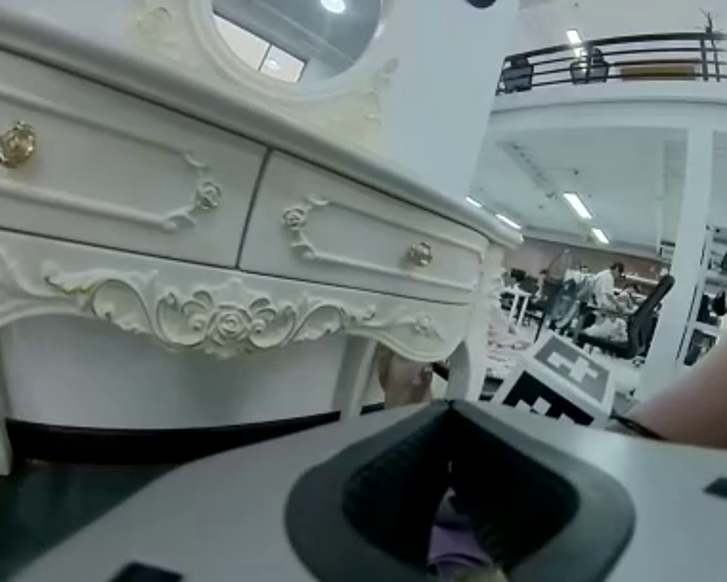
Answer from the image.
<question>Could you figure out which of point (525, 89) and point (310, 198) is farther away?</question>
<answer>point (525, 89)</answer>
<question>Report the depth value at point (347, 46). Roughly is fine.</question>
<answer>around 63cm</answer>
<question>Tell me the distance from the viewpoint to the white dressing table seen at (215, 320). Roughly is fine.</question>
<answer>around 27cm</answer>
